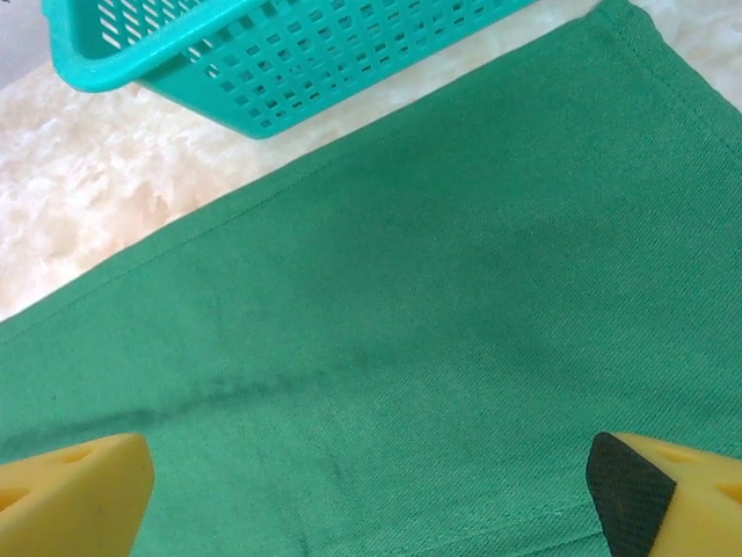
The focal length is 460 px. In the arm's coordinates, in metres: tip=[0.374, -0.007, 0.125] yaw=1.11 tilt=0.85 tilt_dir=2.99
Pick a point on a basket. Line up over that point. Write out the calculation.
Basket: at (259, 66)
Spot straight below the gripper: (460, 450)
Gap right in the image: about -0.073 m
Gap up in the image: about 0.172 m
Image right, in the arm's axes = (cos(yaw), sin(yaw)) = (cos(1.11), sin(1.11)) = (0.445, 0.896)
Image up, in the arm's axes = (-sin(yaw), cos(yaw)) = (-0.896, 0.445)
Move = gap right * image right + gap up * image up = -0.073 * (0.445, 0.896) + 0.172 * (-0.896, 0.445) = (-0.187, 0.011) m
Goal = tip + move = (0.374, -0.007) + (-0.187, 0.011) = (0.187, 0.004) m
Distance to move = sqrt((-0.187)^2 + 0.011^2) = 0.187 m
Lined up before moving (within 0.02 m)? 0.187 >= 0.02, so no
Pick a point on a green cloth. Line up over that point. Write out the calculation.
Green cloth: at (375, 354)
Spot straight below the gripper: (460, 450)
Gap right in the image: about -0.038 m
Gap up in the image: about 0.043 m
Image right, in the arm's axes = (cos(yaw), sin(yaw)) = (cos(1.11), sin(1.11)) = (0.445, 0.896)
Image up, in the arm's axes = (-sin(yaw), cos(yaw)) = (-0.896, 0.445)
Move = gap right * image right + gap up * image up = -0.038 * (0.445, 0.896) + 0.043 * (-0.896, 0.445) = (-0.055, -0.015) m
Goal = tip + move = (0.374, -0.007) + (-0.055, -0.015) = (0.319, -0.022) m
Distance to move = sqrt((-0.055)^2 + (-0.015)^2) = 0.057 m
Lined up before moving (within 0.02 m)? 0.057 >= 0.02, so no
